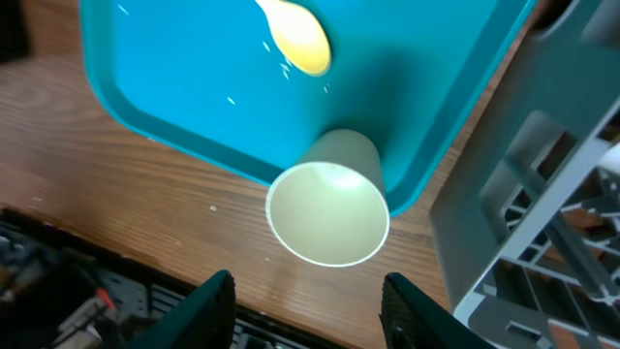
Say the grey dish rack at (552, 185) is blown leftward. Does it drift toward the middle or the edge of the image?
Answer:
The middle.
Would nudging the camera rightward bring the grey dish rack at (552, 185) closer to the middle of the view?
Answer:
Yes.
